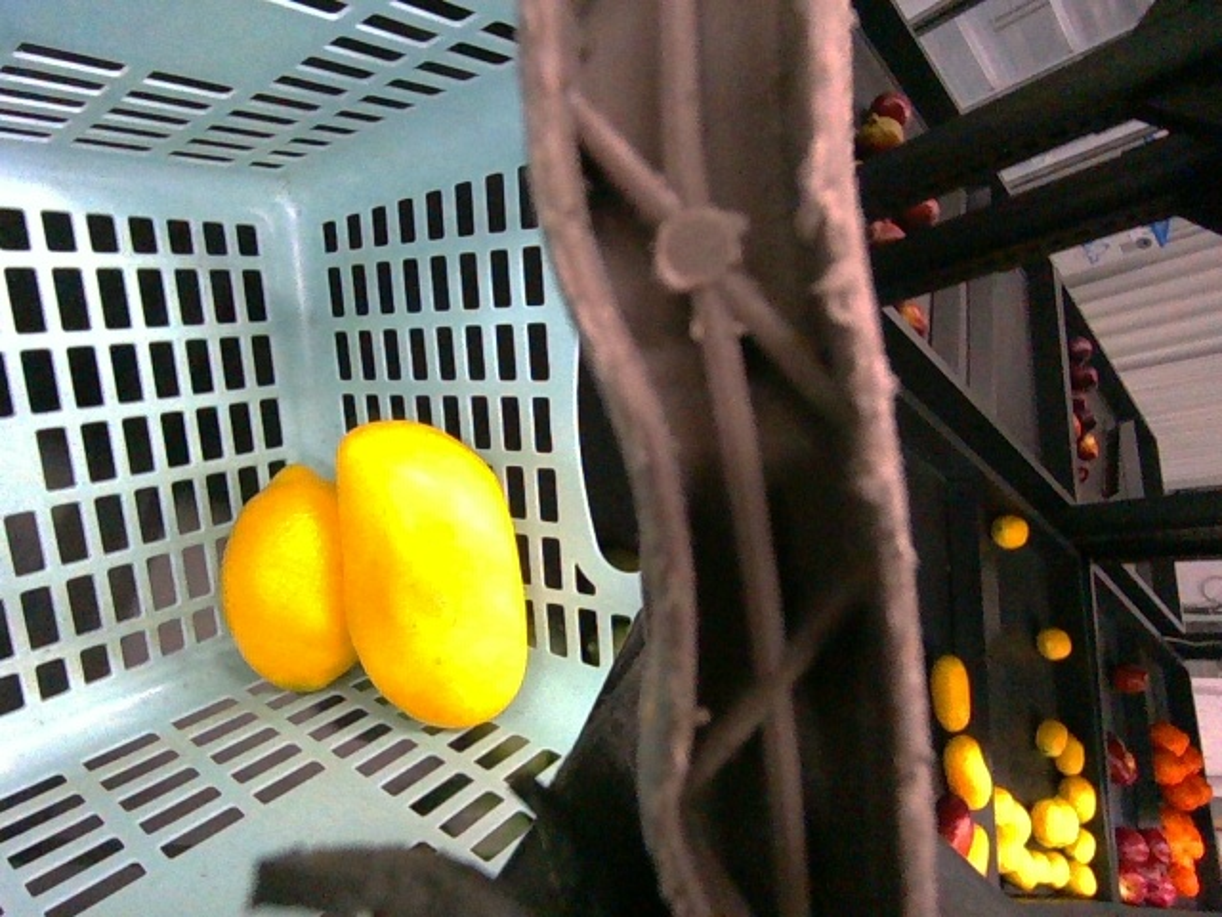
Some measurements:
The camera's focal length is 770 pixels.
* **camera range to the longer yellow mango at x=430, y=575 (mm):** 263
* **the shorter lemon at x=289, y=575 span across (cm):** 4.6
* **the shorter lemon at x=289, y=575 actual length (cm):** 7.9
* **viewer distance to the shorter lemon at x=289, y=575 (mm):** 273
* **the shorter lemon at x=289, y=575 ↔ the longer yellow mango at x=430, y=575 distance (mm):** 54
